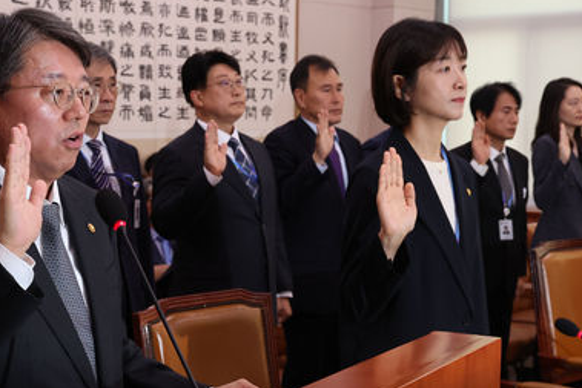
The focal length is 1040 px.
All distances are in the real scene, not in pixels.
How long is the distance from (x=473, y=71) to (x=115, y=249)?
228 inches

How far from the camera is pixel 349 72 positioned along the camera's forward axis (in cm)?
686

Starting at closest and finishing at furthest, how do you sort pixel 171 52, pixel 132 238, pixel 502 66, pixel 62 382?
pixel 62 382 → pixel 132 238 → pixel 171 52 → pixel 502 66

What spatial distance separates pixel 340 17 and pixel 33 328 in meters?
5.55

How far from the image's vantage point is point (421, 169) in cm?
247

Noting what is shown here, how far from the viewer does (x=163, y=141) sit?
5.78 metres

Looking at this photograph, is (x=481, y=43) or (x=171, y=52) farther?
(x=481, y=43)

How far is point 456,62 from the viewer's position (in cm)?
253

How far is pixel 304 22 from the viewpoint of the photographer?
6600 millimetres

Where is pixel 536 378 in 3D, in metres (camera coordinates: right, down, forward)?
(1.19, 0.89, 4.94)

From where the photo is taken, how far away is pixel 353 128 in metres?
6.91

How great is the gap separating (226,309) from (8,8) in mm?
3177

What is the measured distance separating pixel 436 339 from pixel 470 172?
1.53 metres

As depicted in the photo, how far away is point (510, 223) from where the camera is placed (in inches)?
178

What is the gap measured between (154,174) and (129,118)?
1.96 metres

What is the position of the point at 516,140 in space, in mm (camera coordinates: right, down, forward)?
(1572, -374, 7197)

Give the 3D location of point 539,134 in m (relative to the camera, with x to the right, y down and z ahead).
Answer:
(1.26, -0.30, 5.23)

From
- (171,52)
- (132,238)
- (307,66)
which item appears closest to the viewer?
(132,238)

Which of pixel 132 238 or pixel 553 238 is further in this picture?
pixel 553 238

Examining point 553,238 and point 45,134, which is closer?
point 45,134

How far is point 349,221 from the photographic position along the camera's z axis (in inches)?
94.1

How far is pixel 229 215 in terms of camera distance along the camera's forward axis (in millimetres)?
3598

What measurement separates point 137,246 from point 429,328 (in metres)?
1.47
